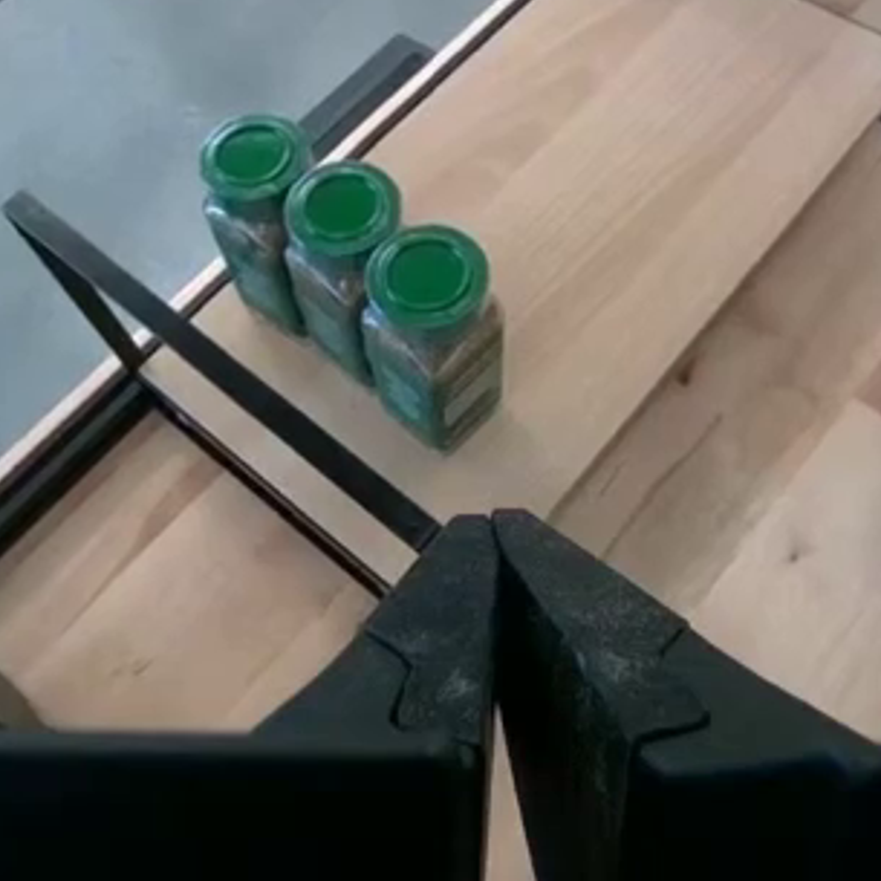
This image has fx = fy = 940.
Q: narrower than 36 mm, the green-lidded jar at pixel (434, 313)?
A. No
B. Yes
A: A
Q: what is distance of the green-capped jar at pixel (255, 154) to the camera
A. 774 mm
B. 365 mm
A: B
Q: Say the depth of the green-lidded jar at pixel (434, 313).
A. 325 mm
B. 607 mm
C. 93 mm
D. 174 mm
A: A
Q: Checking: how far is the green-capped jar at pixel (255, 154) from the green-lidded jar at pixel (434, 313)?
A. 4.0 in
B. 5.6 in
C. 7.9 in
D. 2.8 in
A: A
